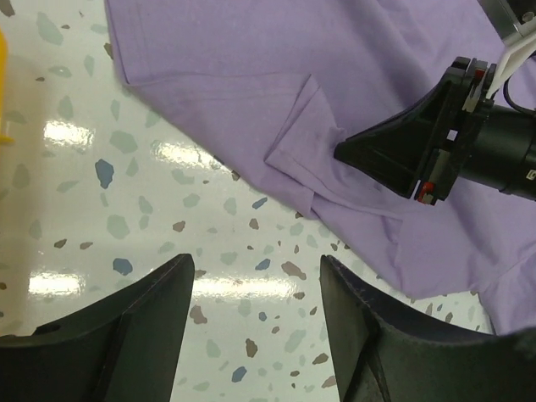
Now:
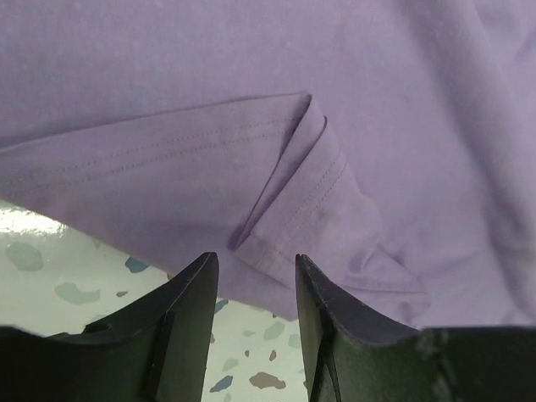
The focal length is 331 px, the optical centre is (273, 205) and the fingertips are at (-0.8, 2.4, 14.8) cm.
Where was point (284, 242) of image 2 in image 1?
[296, 152]
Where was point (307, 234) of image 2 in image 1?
[310, 148]
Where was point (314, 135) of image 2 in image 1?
[311, 93]
